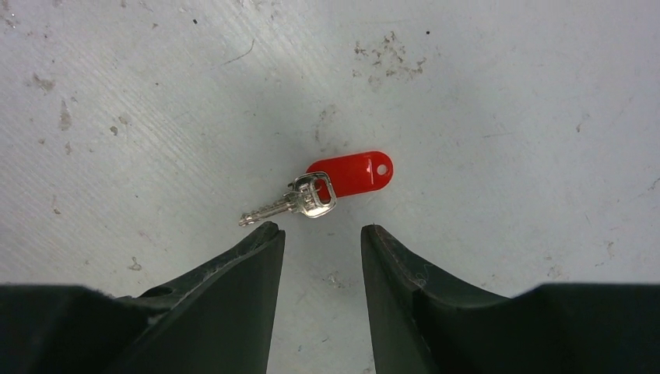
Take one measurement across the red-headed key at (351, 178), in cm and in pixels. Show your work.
Real size ≈ 2.2 cm
Opposite edges: (347, 156), (354, 194)
Size in the image = sqrt((354 - 347)^2 + (194 - 156)^2) = 39 px
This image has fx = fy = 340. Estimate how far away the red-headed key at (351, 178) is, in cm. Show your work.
Depth = focal length * real size / size in the image = 340 * 2.2 / 39 = 19.2 cm
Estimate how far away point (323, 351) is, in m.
0.21
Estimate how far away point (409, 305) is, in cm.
6.7
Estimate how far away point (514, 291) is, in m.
0.23
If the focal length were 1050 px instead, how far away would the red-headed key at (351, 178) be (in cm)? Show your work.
Depth = focal length * real size / size in the image = 1050 * 2.2 / 39 = 59.2 cm
